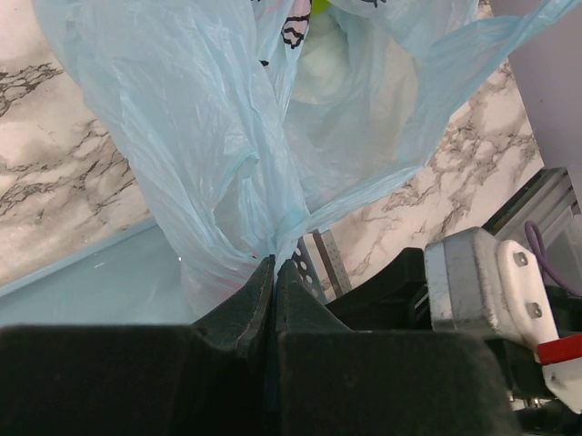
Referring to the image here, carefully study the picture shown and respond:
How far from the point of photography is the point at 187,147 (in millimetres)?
167

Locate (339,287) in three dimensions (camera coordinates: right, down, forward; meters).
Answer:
(0.051, 0.073, 0.397)

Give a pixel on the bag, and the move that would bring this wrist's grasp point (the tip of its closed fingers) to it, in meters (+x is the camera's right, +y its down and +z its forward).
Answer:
[182, 136], offset (-0.046, -0.059, 0.018)

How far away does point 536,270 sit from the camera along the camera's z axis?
13.5 cm

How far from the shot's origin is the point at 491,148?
0.518 m

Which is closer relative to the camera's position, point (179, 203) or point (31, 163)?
point (179, 203)

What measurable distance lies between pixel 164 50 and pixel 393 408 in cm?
18.2

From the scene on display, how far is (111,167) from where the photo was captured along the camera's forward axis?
29.3 centimetres

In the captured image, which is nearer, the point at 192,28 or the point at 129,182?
the point at 192,28

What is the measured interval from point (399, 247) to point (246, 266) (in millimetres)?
317

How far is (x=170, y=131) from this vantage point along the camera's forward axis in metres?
0.168

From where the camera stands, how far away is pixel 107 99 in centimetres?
17.0

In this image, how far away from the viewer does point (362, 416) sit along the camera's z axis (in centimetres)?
2.8

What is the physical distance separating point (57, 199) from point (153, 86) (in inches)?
6.57

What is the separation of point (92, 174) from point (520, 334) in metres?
0.303

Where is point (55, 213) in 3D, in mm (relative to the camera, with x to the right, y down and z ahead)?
(-186, -7, 275)

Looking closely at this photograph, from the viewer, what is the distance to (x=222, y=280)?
16.6 cm

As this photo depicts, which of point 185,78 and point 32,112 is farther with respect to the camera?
point 32,112
